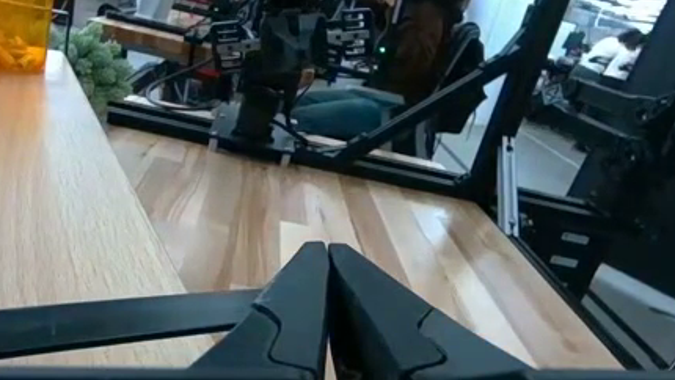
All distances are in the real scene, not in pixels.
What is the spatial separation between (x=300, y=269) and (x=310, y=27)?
0.606 m

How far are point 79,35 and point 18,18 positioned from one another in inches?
10.77

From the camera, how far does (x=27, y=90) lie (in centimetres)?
30.5

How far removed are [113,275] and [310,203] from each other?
47.1 centimetres

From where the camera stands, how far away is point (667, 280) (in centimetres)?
283.8

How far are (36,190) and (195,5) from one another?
2.076 m

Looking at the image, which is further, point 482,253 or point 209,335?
point 482,253

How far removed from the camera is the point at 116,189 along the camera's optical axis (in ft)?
0.740

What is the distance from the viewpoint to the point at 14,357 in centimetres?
12.7

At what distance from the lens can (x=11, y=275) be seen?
15.4 cm

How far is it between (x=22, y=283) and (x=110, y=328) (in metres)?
0.035

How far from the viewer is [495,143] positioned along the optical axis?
0.788 meters

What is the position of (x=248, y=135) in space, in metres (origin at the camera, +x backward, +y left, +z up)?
(-0.740, 0.132, 0.080)

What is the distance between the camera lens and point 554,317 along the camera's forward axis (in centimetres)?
54.5

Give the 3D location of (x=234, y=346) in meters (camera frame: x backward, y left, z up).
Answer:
(-0.062, 0.013, -0.019)

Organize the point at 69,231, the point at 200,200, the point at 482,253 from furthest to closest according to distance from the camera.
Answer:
the point at 482,253 → the point at 200,200 → the point at 69,231

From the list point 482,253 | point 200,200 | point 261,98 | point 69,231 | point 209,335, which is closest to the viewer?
point 209,335

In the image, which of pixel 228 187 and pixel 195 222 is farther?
pixel 228 187

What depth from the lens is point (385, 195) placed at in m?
0.734

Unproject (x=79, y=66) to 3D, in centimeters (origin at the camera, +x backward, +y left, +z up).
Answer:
(-54.6, 29.3, 14.0)

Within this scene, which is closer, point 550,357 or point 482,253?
point 550,357

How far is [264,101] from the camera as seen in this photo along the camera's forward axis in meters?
0.728

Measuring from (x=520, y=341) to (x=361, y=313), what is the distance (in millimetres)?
457
